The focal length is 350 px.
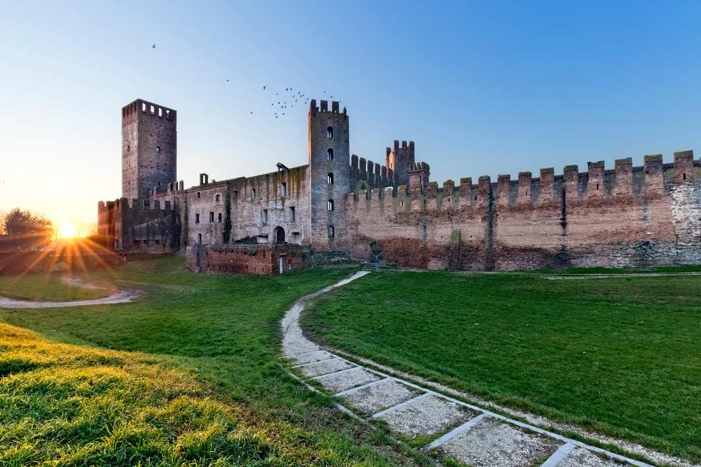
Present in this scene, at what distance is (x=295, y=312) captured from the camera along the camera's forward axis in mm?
12891

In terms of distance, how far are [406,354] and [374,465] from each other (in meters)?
4.77

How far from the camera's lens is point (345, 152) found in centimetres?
2886

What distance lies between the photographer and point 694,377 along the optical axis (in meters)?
6.39

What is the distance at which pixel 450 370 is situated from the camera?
22.6ft

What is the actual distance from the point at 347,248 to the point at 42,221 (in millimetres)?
58927

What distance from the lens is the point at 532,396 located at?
582cm

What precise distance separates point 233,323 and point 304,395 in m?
6.53

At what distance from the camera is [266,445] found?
11.0 ft

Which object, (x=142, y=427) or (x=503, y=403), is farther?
(x=503, y=403)

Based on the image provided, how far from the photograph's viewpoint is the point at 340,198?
94.0 ft

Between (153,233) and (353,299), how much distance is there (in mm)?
32293

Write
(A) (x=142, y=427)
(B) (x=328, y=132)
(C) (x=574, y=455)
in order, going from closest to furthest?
(A) (x=142, y=427) < (C) (x=574, y=455) < (B) (x=328, y=132)

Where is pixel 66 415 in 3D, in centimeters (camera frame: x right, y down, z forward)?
(-278, 178, 338)

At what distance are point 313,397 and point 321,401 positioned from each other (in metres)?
0.25

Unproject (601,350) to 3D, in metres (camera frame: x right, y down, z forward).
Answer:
(5.84, 2.72, 8.03)

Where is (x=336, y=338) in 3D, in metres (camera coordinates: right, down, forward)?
(-0.38, 2.80, 9.17)

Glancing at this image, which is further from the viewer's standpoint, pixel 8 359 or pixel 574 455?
pixel 8 359

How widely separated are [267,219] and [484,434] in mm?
29936

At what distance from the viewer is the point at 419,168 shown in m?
27.6

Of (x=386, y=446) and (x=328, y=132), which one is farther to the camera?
(x=328, y=132)

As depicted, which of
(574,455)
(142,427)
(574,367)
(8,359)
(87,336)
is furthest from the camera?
(87,336)

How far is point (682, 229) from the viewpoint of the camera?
16.9 m
